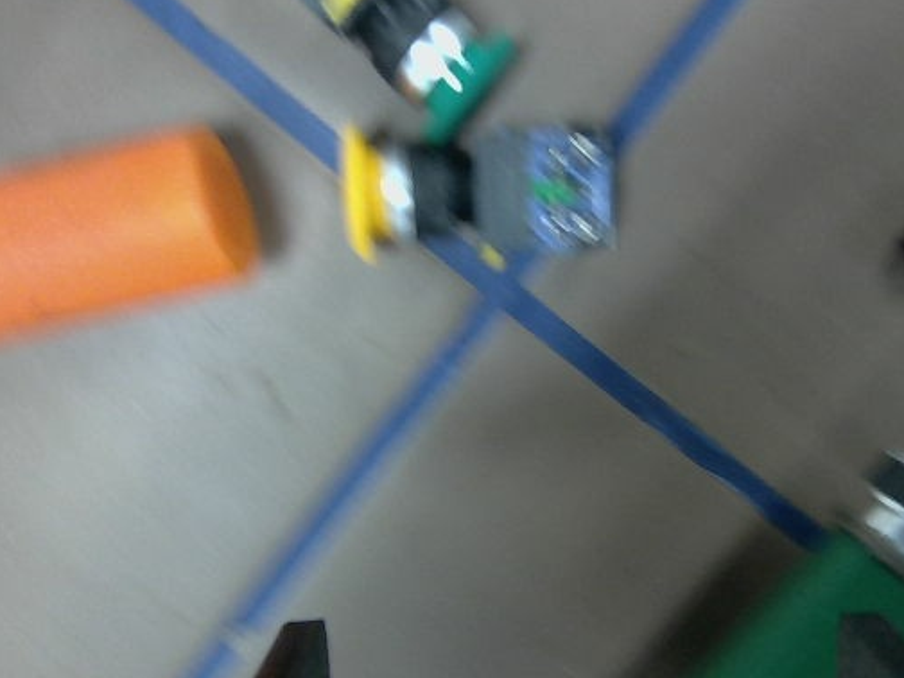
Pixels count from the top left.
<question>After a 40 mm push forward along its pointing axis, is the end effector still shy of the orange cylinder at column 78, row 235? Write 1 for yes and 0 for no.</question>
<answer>1</answer>
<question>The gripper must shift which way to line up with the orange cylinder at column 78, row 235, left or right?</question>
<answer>Left.</answer>
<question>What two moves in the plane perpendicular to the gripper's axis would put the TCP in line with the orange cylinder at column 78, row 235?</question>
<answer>130 mm left; 77 mm up.</answer>
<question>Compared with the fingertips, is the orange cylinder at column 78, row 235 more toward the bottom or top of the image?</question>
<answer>Top.</answer>
